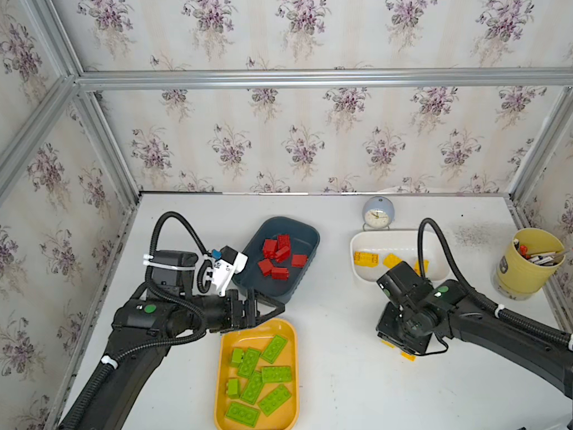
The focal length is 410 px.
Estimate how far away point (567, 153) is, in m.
1.07
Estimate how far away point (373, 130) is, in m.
1.15
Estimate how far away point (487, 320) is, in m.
0.56
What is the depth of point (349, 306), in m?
0.99
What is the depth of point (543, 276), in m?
0.95
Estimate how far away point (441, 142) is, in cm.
117.9
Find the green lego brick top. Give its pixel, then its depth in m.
(269, 374), 0.858 m
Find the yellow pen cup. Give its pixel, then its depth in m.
(532, 256), 0.987 m
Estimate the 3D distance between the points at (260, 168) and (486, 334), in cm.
85.4
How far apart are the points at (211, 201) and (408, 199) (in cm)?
61.5
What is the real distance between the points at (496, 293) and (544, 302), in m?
0.12
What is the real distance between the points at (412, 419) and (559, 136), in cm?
83.6
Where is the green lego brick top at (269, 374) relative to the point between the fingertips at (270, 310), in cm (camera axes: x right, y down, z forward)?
-1.4, 15.5, 10.7
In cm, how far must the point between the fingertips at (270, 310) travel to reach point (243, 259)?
10.8
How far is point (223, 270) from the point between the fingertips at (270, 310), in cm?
11.7
